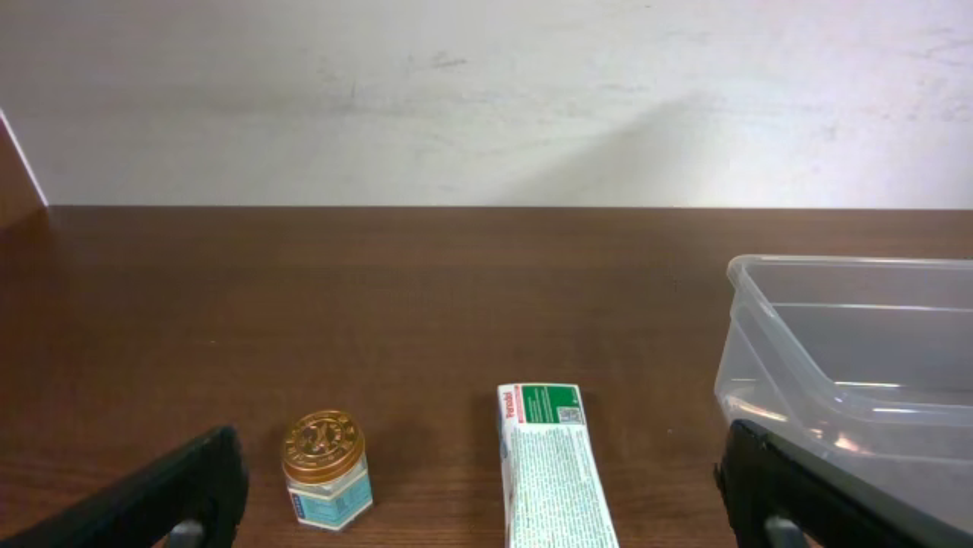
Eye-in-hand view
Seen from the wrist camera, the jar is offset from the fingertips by 77 millimetres left.
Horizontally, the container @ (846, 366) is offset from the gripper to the right.
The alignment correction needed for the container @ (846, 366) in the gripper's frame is 253 millimetres right and 137 millimetres down.
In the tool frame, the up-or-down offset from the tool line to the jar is 115 millimetres down.
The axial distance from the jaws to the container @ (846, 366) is 211 millimetres.
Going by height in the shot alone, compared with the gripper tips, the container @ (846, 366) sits higher.
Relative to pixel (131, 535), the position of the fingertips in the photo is higher.
